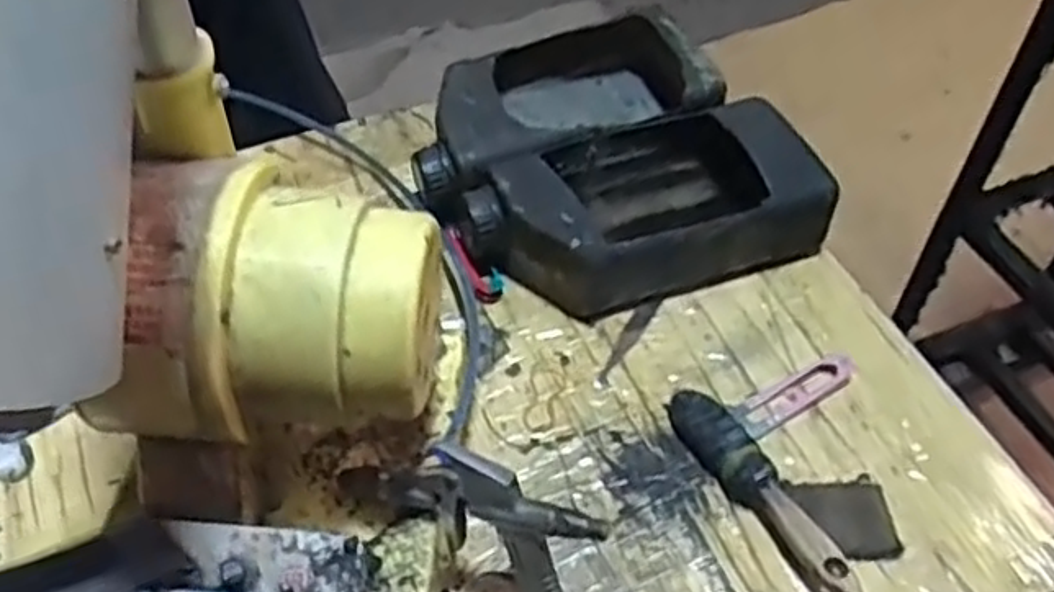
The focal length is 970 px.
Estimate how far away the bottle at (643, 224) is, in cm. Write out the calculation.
Opposite edges: (496, 265), (834, 176)
Real size ≈ 23.1 cm
Size in pixels = √((834 − 496)² + (265 − 176)²) = 350 px
Distance = focal length × real size ÷ size in pixels = 970 × 23.1 ÷ 350 = 64.0 cm
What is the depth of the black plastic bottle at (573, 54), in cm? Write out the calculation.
Opposite edges: (413, 170), (716, 67)
Real size ≈ 23.4 cm
Size in pixels = √((716 − 413)² + (170 − 67)²) = 320 px
Distance = focal length × real size ÷ size in pixels = 970 × 23.4 ÷ 320 = 70.9 cm
